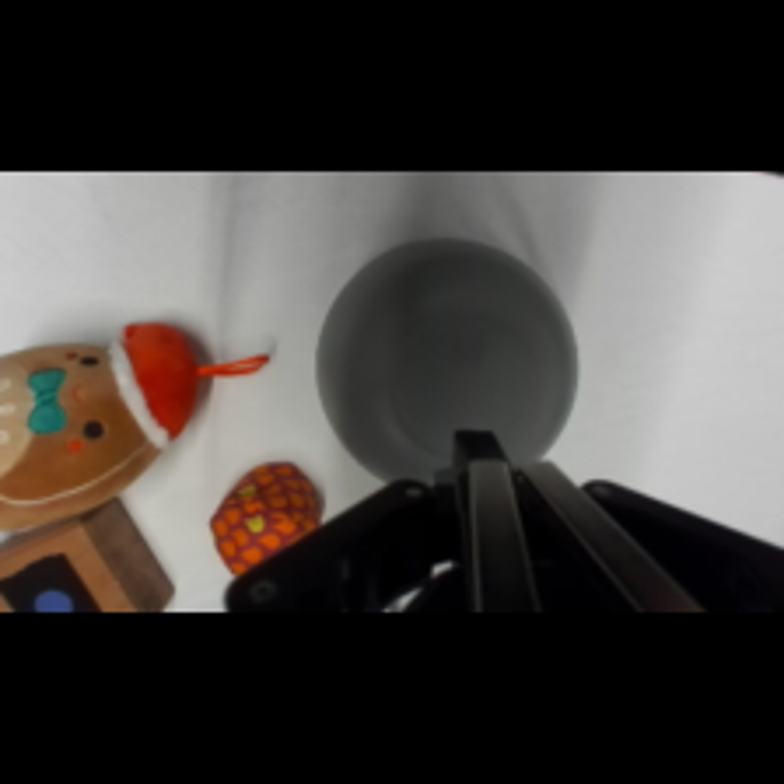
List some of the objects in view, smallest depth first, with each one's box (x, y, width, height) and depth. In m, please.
gingerbread man plush toy: [0, 326, 270, 206], 0.213 m
gray bowl: [318, 242, 260, 238], 0.232 m
orange patterned ball: [210, 466, 112, 108], 0.255 m
brown wooden box: [0, 500, 175, 112], 0.268 m

